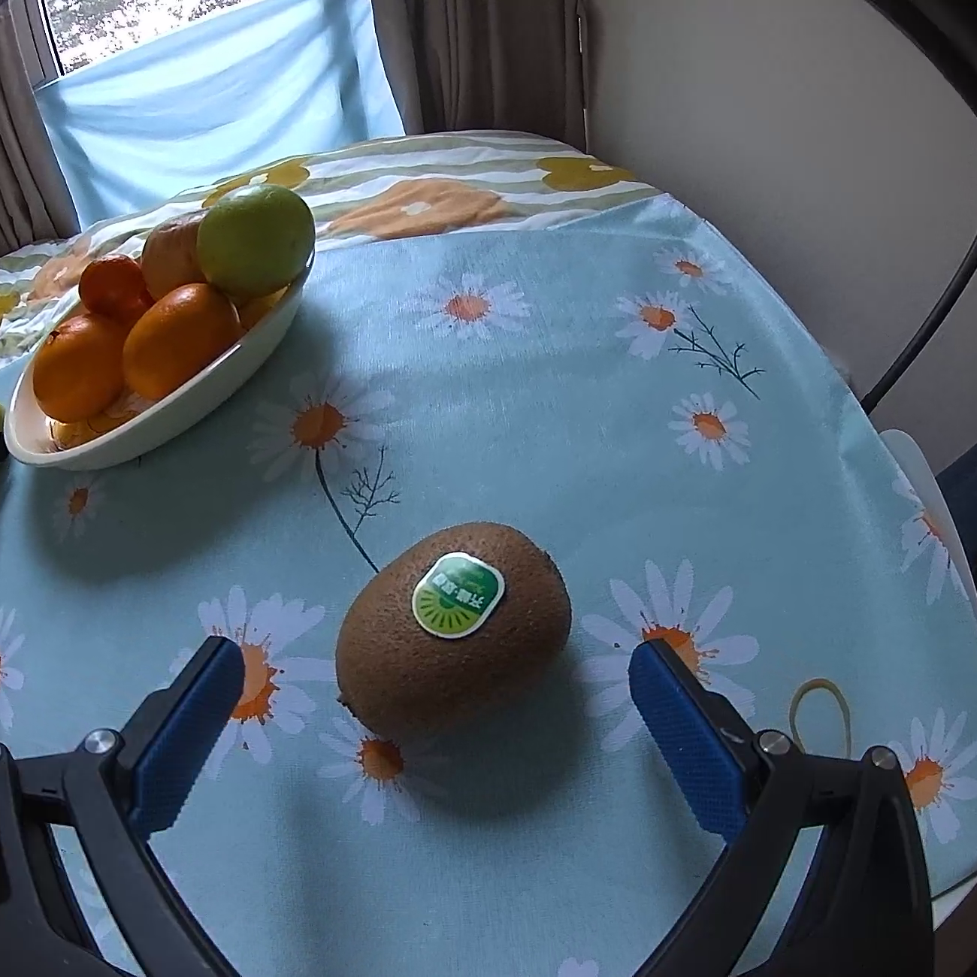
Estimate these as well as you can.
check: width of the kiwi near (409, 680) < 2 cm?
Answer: no
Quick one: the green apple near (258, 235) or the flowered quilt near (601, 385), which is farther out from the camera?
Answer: The flowered quilt is farther.
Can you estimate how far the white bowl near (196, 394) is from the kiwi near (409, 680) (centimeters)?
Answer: About 13 cm apart.
